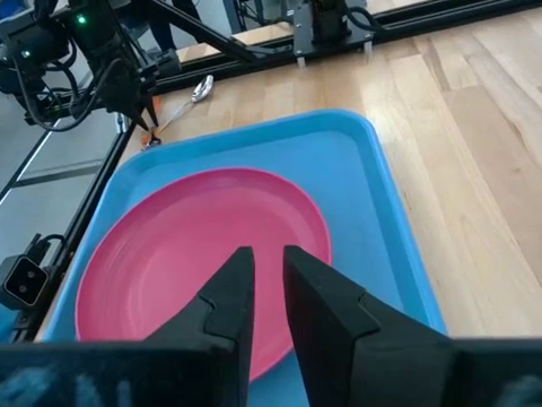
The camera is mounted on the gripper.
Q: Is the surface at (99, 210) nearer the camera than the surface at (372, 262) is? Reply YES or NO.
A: NO
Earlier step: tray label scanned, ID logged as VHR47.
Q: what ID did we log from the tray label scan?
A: The logged tray ID was VHR47.
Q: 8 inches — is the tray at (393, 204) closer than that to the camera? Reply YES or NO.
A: NO
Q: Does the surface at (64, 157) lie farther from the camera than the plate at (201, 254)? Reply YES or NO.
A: YES
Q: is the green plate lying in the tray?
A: The plate is pink, not green.
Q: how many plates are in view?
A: There is one plate in view.
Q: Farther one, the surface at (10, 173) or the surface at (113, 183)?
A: surface at (10, 173)
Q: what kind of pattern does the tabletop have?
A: The tabletop has a light wood grain pattern in joined strips.
